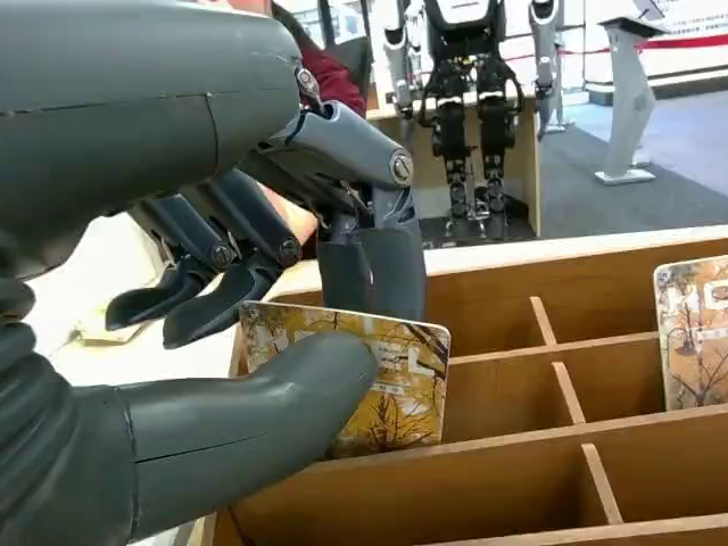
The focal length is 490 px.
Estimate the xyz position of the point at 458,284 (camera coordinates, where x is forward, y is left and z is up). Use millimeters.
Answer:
(179, -35, -4)

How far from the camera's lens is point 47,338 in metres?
0.455

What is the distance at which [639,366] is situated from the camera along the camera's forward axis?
0.149m

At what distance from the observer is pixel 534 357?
0.148 metres

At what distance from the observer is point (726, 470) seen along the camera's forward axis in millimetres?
128

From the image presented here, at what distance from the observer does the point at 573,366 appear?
14.9 cm

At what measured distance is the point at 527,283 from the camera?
6.93 inches

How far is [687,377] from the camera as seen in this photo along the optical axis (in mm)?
142

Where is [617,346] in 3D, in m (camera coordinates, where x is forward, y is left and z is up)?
(0.147, -0.078, -0.023)

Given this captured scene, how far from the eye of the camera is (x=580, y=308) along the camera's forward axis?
0.178m

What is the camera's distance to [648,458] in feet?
0.415
